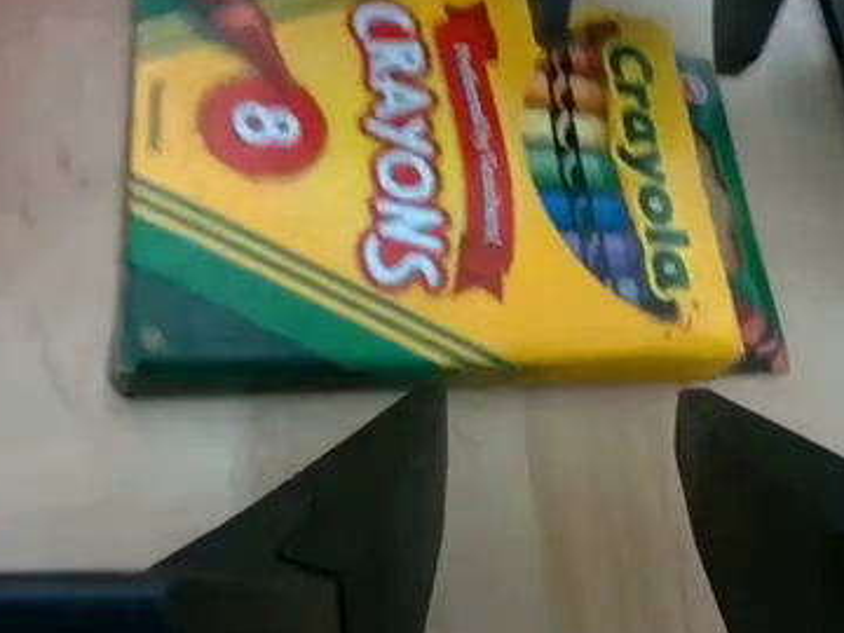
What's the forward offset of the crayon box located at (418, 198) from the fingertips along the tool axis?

17mm.

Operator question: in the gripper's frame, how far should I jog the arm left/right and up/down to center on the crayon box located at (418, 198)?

Left by 22mm, up by 28mm.

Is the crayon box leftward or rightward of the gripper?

Left.

